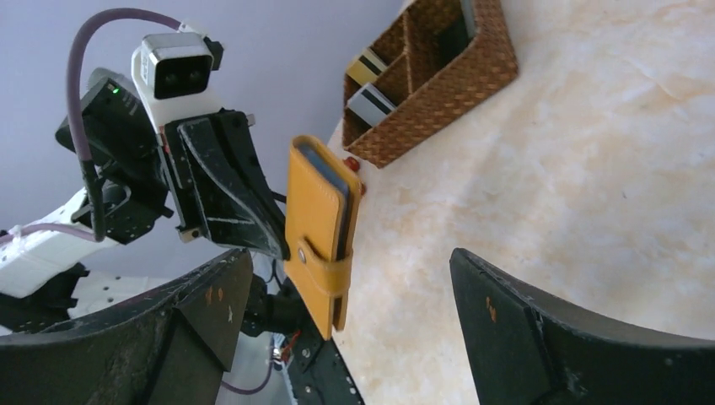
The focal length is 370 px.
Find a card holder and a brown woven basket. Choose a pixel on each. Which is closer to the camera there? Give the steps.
Card holder: pixel (324, 183), depth ≈ 17.9 cm
Brown woven basket: pixel (432, 93), depth ≈ 46.1 cm
Depths: 17.9 < 46.1
Answer: card holder
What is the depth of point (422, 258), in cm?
46.9
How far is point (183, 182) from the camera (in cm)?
27.5
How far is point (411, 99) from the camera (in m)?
0.47
